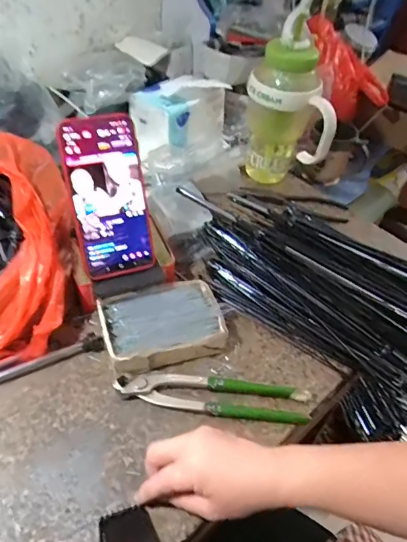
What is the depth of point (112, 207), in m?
0.45
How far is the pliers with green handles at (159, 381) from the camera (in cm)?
44.5
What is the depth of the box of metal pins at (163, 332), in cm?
48.3
